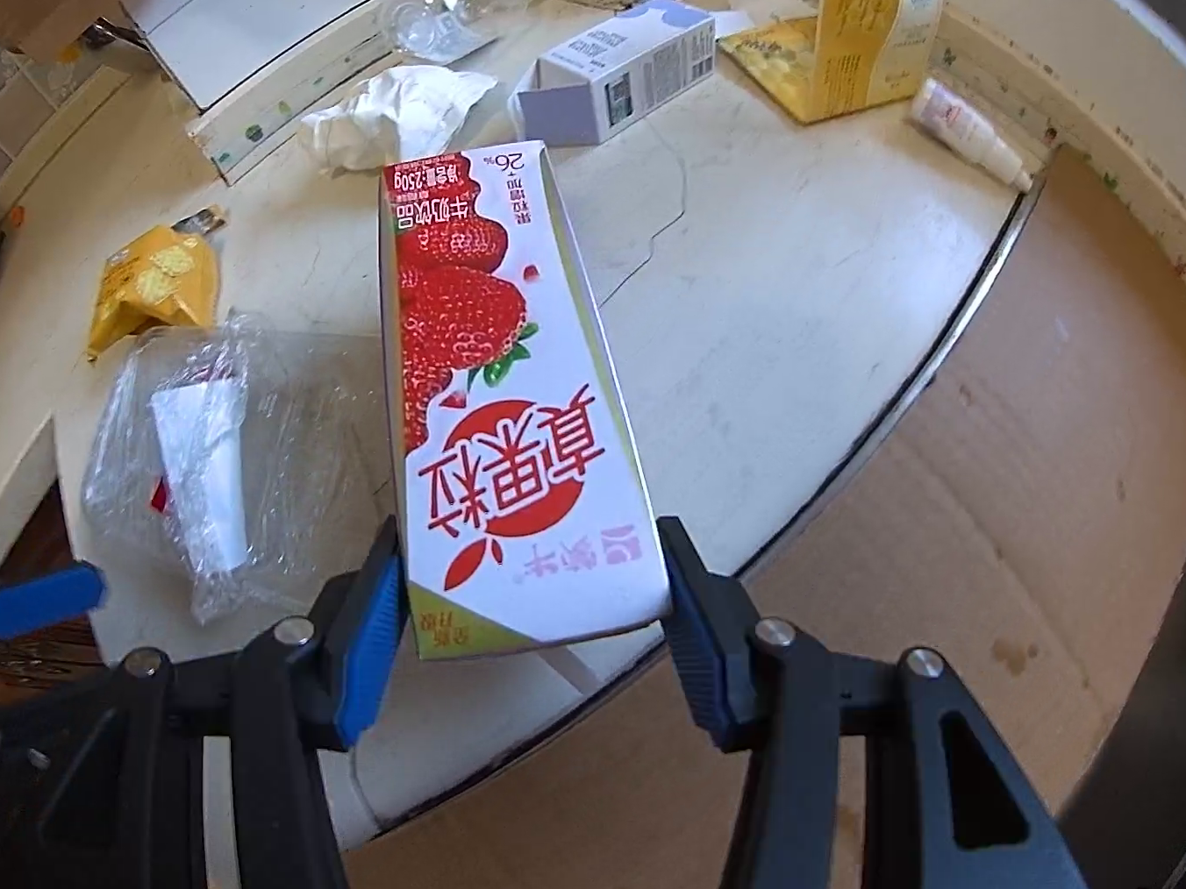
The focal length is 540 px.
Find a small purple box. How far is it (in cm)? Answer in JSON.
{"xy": [619, 74], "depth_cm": 19.3}
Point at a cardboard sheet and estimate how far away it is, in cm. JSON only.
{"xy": [970, 486], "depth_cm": 12.4}
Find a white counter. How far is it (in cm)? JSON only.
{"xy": [750, 311], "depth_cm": 17.3}
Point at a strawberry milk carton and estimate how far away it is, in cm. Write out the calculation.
Pixel: (513, 398)
Opposite edges: (389, 418), (616, 381)
Size in pixels = √((616 − 389)² + (418 − 381)²) = 230 px
True size ≈ 4.9 cm
Distance from the camera = focal length × true size ÷ size in pixels = 540 × 4.9 ÷ 230 = 11.5 cm
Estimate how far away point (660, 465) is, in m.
0.159
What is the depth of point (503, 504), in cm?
10.2
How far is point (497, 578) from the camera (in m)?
0.096
